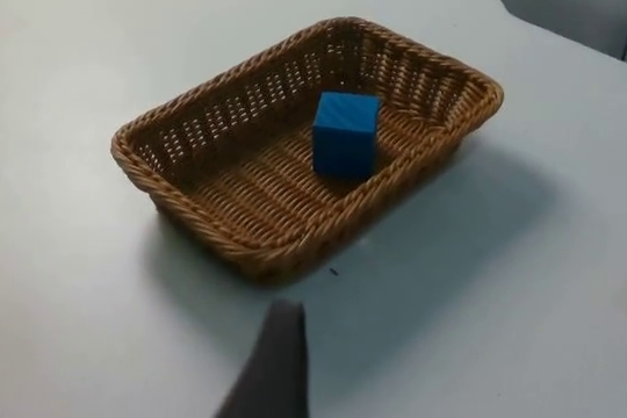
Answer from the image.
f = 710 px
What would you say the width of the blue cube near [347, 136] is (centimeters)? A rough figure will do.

About 5 cm

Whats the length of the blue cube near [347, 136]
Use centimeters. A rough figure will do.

About 7 cm

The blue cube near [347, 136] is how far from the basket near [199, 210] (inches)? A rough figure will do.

About 6 in

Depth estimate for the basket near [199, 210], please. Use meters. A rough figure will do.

About 0.49 m

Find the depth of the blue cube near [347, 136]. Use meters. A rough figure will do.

About 0.57 m

